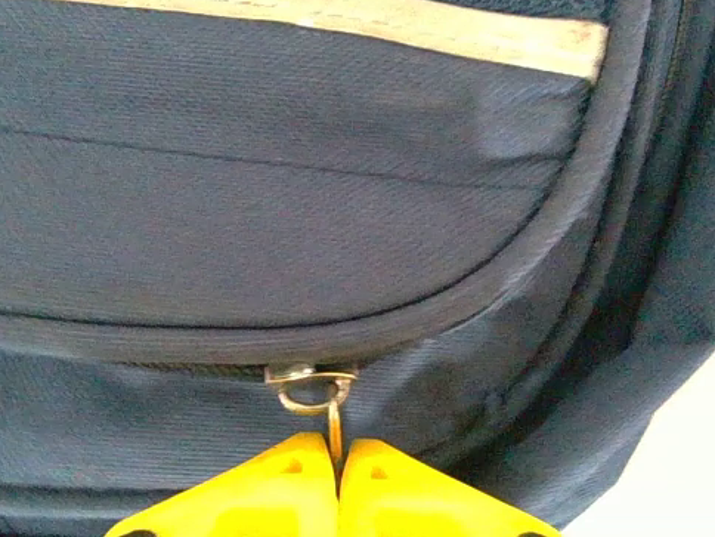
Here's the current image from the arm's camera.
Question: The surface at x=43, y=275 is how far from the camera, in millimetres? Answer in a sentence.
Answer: The surface at x=43, y=275 appears at a camera distance of 96 millimetres.

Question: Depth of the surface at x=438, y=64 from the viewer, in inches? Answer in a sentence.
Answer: The camera sees the surface at x=438, y=64 at a depth of 4 inches.

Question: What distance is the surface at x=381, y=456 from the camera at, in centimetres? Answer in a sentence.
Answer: From where the picture was taken, the surface at x=381, y=456 is about 8 centimetres away.

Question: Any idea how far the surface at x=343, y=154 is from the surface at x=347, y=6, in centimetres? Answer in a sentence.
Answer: The Euclidean distance from the surface at x=343, y=154 to the surface at x=347, y=6 measures 2 centimetres.

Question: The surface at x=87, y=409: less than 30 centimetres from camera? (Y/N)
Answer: Y

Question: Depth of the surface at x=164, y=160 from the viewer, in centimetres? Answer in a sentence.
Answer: Seen from the camera, the surface at x=164, y=160 lies at a depth of 10 centimetres.

